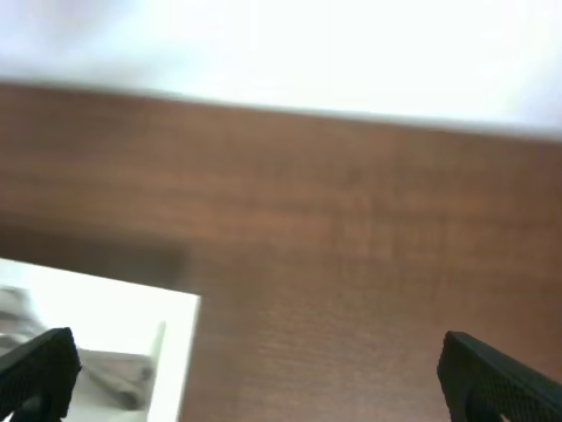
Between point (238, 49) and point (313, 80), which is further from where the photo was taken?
point (313, 80)

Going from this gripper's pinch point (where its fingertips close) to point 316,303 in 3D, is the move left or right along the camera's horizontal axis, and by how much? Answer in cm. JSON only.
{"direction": "right", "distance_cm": 3.9}

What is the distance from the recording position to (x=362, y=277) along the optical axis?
0.359 metres

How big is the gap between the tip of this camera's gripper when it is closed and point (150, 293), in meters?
0.228

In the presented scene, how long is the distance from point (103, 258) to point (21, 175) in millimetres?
130

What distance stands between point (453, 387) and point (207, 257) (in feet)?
0.950

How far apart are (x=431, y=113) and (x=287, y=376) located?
0.292 metres

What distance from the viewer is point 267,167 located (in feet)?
1.261

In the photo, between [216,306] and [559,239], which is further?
[559,239]

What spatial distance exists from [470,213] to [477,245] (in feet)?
0.101

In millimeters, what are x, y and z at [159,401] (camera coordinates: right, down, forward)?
(-92, 145, 282)

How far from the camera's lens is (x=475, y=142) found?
0.397 m

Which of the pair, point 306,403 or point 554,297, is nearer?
point 306,403

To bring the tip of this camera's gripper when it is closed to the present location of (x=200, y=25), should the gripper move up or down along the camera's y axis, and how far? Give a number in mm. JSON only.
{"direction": "up", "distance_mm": 187}

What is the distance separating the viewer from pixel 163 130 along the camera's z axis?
39.1cm

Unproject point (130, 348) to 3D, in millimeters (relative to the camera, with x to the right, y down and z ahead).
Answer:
(-135, 124, 332)

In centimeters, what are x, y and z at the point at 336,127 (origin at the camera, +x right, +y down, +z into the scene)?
(5.7, -8.7, 39.7)

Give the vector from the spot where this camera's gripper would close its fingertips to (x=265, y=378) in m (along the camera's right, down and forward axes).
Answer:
(-0.007, 0.112, 0.239)

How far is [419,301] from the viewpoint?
1.166 feet

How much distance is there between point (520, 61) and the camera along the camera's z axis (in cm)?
31.2

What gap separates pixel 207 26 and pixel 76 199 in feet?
0.696

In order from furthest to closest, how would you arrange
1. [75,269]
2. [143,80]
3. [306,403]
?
1. [143,80]
2. [75,269]
3. [306,403]

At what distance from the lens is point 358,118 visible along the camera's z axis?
400 mm

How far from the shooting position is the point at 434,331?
350mm

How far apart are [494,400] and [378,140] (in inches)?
13.42

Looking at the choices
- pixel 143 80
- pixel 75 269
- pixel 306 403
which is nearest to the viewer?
pixel 306 403

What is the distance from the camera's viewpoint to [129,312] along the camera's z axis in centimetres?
34.1
